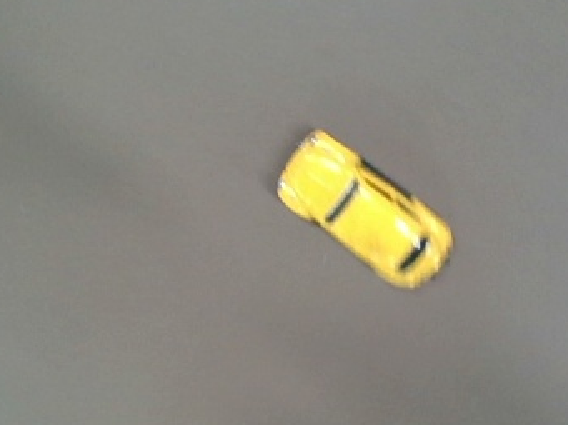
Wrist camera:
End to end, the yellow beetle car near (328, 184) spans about 10.4 cm.
